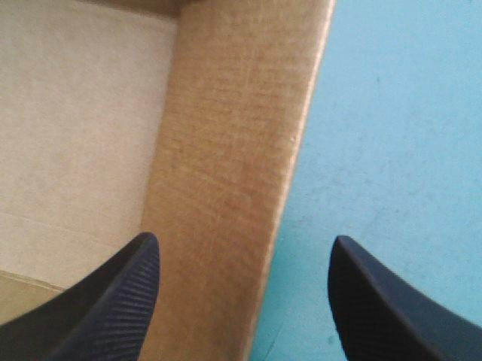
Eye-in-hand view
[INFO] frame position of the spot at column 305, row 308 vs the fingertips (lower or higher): lower
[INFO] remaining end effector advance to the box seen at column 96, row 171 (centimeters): 12
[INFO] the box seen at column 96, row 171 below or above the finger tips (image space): above
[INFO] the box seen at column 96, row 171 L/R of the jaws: left
